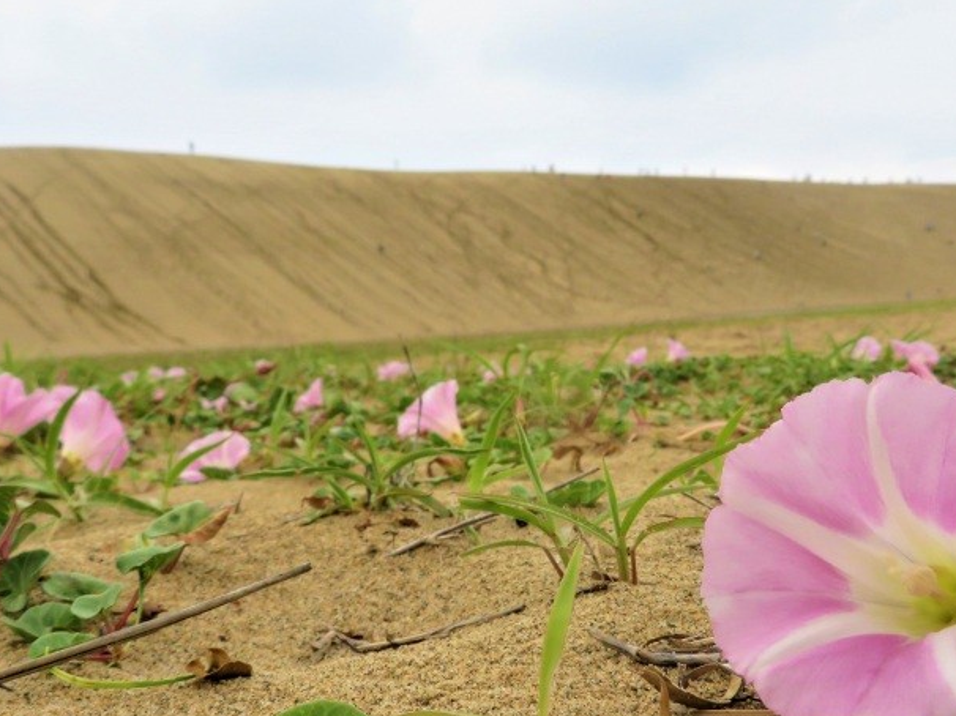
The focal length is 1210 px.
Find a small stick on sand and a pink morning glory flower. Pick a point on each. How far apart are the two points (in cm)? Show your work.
Small stick on sand: pixel (407, 641), depth ~ 24.1 cm
Pink morning glory flower: pixel (885, 555), depth ~ 16.3 cm
Gap in the image plane ~ 7.5 cm
Depth gap = 24.1 - 16.3 = 7.8 cm
Straight-line distance = sqrt(gap in the image plane**2 + depth gap**2) = sqrt(7.5**2 + 7.8**2) = 10.8 cm
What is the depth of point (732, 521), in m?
0.169
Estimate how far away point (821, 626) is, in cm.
16.0
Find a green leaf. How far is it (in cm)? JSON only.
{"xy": [556, 645], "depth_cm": 17.5}
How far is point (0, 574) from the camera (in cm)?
28.5
